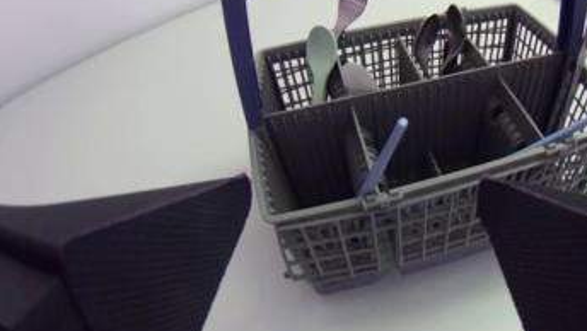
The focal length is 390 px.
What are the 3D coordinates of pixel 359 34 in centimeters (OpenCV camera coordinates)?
(4.8, -9.6, 27.1)

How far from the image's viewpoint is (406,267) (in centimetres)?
25.9

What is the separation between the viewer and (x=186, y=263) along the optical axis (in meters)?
0.083

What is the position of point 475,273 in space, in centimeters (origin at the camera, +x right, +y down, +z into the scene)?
(12.8, 8.5, 25.6)

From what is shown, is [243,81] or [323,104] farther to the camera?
[323,104]

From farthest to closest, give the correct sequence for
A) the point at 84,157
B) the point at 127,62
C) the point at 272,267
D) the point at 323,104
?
1. the point at 127,62
2. the point at 84,157
3. the point at 272,267
4. the point at 323,104

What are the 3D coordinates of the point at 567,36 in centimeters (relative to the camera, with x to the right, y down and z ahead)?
(18.4, -8.1, 20.2)

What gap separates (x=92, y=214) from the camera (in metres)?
0.064

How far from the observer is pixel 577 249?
5.9 centimetres

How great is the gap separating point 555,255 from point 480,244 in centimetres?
20.0

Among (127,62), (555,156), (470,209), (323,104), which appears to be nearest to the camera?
(555,156)

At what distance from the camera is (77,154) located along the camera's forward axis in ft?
1.448

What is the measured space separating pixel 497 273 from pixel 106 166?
40.7cm

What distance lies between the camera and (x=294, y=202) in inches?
10.67

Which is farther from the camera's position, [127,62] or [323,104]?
[127,62]

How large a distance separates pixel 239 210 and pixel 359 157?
0.131 m

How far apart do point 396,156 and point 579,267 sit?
213mm

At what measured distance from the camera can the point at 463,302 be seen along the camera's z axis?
0.807 ft

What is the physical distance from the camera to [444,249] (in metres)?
0.243

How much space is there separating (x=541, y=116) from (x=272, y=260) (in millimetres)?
240

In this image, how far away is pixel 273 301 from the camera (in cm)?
28.3

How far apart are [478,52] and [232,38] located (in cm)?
17.4
